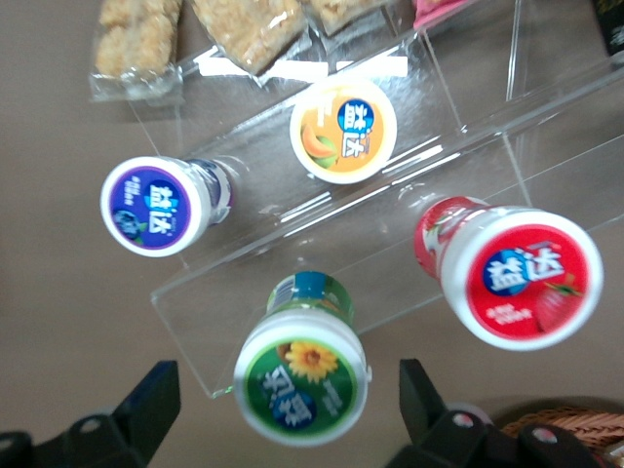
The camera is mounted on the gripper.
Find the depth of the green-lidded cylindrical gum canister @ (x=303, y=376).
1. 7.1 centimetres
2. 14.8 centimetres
2
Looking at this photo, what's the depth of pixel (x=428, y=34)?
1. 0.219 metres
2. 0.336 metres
2
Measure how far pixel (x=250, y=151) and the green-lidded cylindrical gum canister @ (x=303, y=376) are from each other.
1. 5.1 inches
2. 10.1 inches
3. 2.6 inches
2
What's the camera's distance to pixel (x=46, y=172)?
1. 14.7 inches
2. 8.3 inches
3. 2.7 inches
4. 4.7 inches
1
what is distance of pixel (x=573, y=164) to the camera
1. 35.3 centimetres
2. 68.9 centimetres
1
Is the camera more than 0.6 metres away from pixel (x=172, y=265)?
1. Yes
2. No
2
